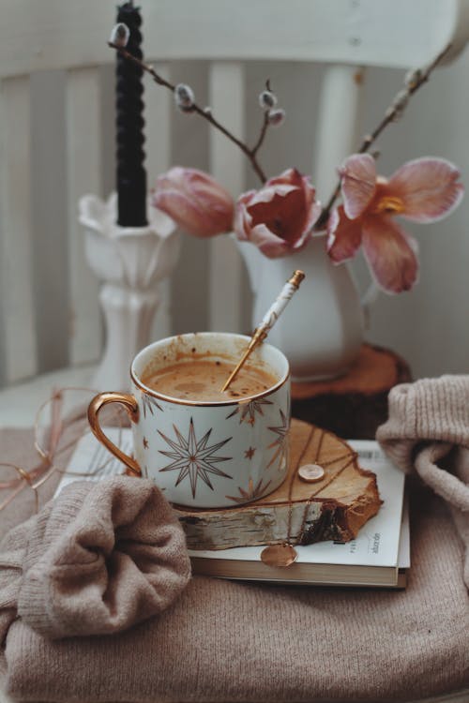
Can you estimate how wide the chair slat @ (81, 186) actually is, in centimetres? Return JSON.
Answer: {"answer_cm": 2.8}
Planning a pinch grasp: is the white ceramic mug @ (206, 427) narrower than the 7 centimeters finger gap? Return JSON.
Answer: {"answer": false}
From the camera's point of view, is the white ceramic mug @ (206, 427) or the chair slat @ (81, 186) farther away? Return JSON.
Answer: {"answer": "chair slat"}
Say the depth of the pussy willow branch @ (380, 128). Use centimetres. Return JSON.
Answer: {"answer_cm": 96.3}
